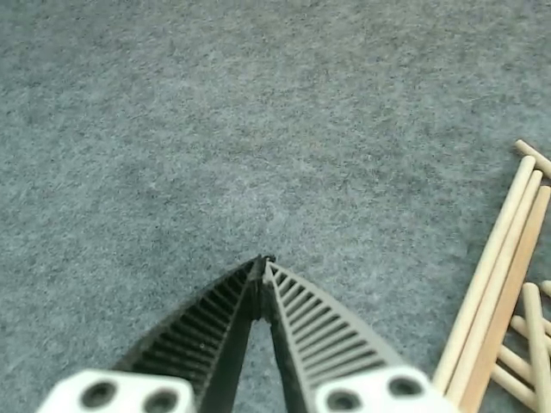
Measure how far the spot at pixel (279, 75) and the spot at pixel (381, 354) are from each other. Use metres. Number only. 0.200
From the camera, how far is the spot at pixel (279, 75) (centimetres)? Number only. 24.8
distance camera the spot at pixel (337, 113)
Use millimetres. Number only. 223
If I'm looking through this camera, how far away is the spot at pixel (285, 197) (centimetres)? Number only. 20.2
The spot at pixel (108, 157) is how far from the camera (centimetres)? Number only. 23.9
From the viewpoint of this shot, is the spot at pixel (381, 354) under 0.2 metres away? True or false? True
